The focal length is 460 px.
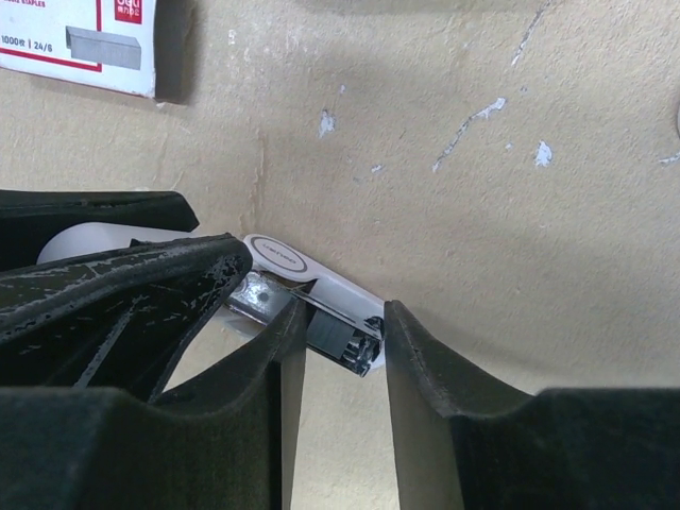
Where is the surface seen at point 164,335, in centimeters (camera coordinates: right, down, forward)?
(-4.2, 1.9, 11.0)

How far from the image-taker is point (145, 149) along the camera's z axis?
0.585ft

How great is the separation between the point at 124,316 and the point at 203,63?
0.104m

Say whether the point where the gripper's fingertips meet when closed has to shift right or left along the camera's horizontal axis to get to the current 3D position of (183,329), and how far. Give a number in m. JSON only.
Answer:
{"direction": "left", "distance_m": 0.041}

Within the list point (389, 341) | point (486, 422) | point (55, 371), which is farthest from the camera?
point (389, 341)

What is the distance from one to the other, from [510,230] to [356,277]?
0.057 meters

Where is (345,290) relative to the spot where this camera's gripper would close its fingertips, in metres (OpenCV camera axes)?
(0.000, -0.006, 0.008)

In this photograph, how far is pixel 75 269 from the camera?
87 millimetres

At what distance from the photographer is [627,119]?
135 millimetres

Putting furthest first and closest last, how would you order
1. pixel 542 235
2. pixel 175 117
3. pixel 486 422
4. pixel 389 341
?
pixel 175 117
pixel 542 235
pixel 389 341
pixel 486 422

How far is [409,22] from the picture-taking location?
0.143 meters

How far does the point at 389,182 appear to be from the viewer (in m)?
0.158

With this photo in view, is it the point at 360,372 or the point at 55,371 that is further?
the point at 360,372

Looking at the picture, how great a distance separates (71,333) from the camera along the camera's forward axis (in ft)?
0.287

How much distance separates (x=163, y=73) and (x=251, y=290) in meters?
0.079

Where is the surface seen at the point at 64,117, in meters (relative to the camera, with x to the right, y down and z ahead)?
(-0.108, -0.054, 0.183)

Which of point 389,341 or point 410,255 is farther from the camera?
point 410,255

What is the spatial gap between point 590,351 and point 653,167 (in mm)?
64

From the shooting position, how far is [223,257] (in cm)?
11.4

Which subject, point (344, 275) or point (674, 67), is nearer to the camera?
point (674, 67)

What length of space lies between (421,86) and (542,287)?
0.078 m

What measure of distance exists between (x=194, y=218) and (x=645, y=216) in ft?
0.455

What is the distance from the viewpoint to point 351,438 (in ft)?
0.631

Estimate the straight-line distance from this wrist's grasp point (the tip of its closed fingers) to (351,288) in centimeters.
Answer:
1.2

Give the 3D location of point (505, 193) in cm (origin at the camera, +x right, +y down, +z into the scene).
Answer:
(5.4, -2.0, 15.0)

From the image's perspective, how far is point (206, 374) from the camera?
8.7 cm

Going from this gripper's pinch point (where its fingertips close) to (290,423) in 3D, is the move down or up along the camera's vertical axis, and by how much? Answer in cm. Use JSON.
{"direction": "down", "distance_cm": 2.0}
